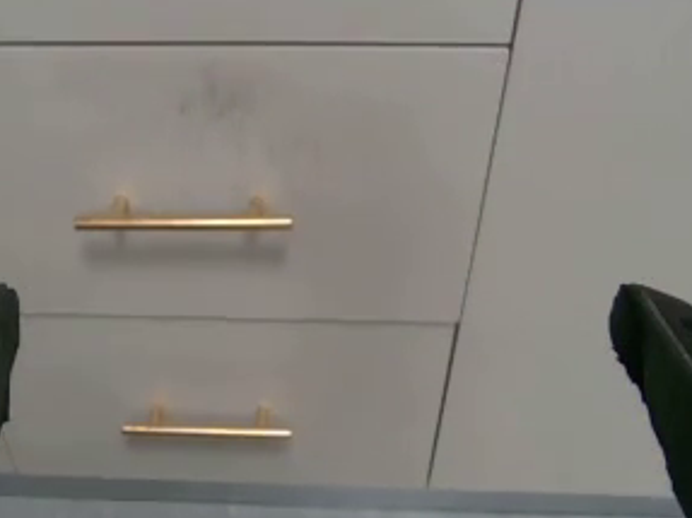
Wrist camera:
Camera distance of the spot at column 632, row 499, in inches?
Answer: 31.0 inches
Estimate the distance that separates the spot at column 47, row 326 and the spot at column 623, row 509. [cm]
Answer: 57.9 centimetres
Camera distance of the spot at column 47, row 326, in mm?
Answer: 565 millimetres
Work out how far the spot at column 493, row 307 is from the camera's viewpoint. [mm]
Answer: 561 millimetres
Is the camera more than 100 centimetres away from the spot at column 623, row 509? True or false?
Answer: False
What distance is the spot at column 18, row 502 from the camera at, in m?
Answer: 0.762 metres
